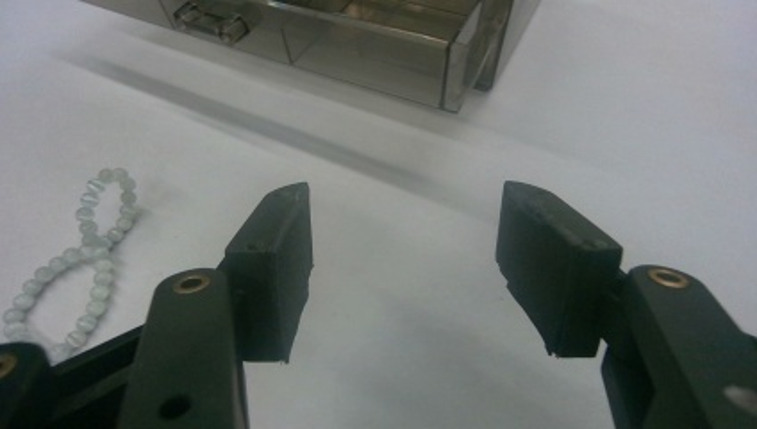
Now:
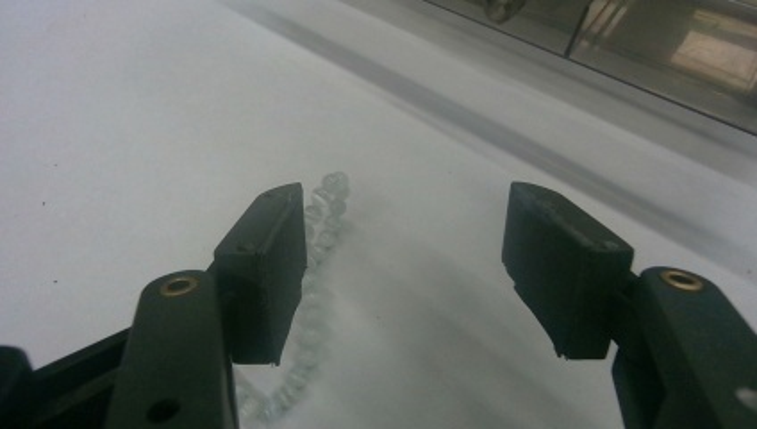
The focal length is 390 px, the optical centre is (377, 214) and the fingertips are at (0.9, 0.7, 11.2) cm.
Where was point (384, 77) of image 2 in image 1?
[192, 100]
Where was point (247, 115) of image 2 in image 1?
[71, 143]
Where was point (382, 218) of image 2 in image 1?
[176, 204]
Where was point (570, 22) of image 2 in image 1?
[280, 40]
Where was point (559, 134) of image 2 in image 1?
[325, 124]
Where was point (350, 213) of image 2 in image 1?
[143, 201]
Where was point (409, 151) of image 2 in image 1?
[203, 151]
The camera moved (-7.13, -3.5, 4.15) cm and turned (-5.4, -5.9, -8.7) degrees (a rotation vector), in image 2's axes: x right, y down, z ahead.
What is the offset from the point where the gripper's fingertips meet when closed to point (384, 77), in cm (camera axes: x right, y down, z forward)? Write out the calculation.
Match in image 1: (192, 100)
Lens distortion: small
Corrected for the turn = (192, 100) rotated by (5.4, 5.9, 8.7) degrees = (255, 41)
Shift in x = 255 − 384 = -129 px
Pixels from centre = 255 − 377 = -122 px
Depth = (focal length × move right − pixels from centre × move ahead) ÷ shift = (390 × (-7.13) − (-122) × 4.15) ÷ (-129) = (-2780.7 − (-506.3)) ÷ (-129) = -2274.4 ÷ (-129) = 17.6 cm
Right of the camera = (x − centre x) × depth ÷ focal length = (384 − 377) × 17.6 ÷ 390 = 0.3 cm
Down from the camera = (y − centre y) × depth ÷ focal length = (77 − 214) × 17.6 ÷ 390 = -6.2 cm
From the fingertips = (right, down, depth) − fingertips = (0.3, -6.2, 17.6) − (0.9, 0.7, 11.2) = (-0.6, -6.9, 6.4) cm
Between the fingers? no
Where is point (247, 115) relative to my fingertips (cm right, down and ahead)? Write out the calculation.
Match in image 1: (71, 143)
Lens distortion: small
Corrected for the turn = (71, 143) rotated by (5.4, 5.9, 8.7) degrees = (140, 70)
Shift in x = 140 − 247 = -107 px
Pixels from centre = 140 − 377 = -237 px
Depth = (focal length × move right − pixels from centre × move ahead) ÷ shift = (390 × (-7.13) − (-237) × 4.15) ÷ (-107) = (-2780.7 − (-983.55)) ÷ (-107) = -1797.15 ÷ (-107) = 16.8 cm
Right of the camera = (x − centre x) × depth ÷ focal length = (247 − 377) × 16.8 ÷ 390 = -5.6 cm
Down from the camera = (y − centre y) × depth ÷ focal length = (115 − 214) × 16.8 ÷ 390 = -4.3 cm
From the fingertips = (right, down, depth) − fingertips = (-5.6, -4.3, 16.8) − (0.9, 0.7, 11.2) = (-6.5, -5.0, 5.6) cm
Between the fingers? no
